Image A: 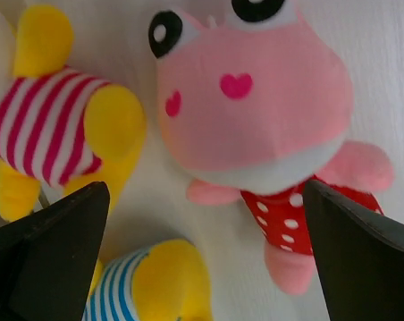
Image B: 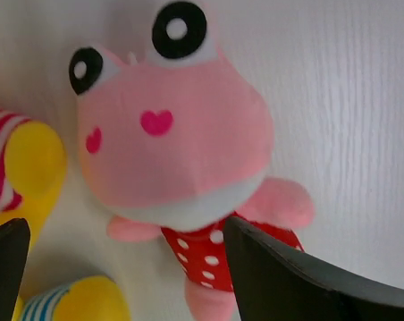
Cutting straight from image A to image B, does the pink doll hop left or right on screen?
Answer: Left
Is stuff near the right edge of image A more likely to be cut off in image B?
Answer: No
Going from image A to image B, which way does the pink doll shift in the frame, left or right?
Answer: Left
